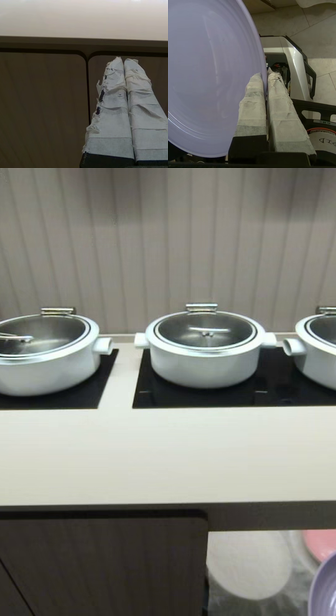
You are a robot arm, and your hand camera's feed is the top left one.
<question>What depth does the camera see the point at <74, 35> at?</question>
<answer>It's roughly 0.387 meters from the lens.</answer>
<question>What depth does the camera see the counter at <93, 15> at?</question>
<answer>It's roughly 0.445 meters from the lens.</answer>
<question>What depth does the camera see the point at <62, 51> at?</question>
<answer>It's roughly 0.411 meters from the lens.</answer>
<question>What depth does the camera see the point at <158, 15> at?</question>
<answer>It's roughly 0.443 meters from the lens.</answer>
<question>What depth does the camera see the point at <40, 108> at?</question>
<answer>It's roughly 0.530 meters from the lens.</answer>
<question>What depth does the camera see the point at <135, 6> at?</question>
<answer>It's roughly 0.479 meters from the lens.</answer>
